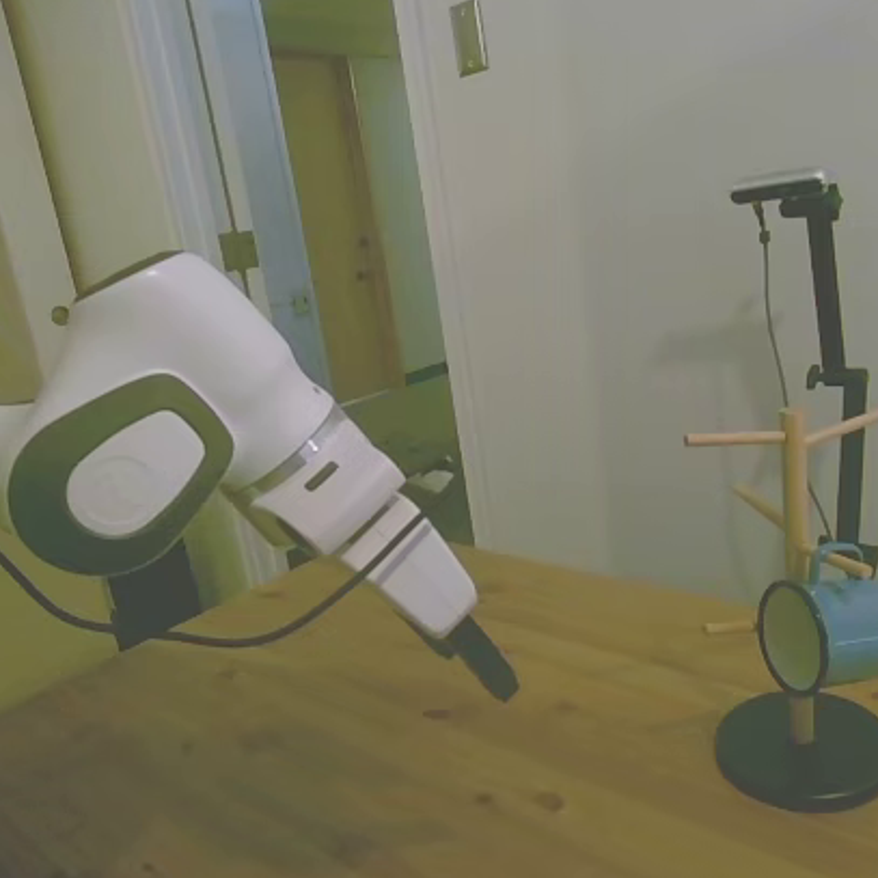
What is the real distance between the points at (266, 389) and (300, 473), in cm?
5.2
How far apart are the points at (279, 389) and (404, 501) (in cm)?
9.6
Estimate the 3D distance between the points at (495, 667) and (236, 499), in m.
0.201
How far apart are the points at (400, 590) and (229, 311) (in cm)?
18.0
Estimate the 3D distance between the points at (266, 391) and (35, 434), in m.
0.116
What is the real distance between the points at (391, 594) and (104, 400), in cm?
17.9
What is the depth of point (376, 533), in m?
0.470
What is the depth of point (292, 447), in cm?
48.6
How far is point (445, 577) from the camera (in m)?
0.482
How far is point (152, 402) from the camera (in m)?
0.428
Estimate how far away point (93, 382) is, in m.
0.432
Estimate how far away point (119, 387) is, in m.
0.432
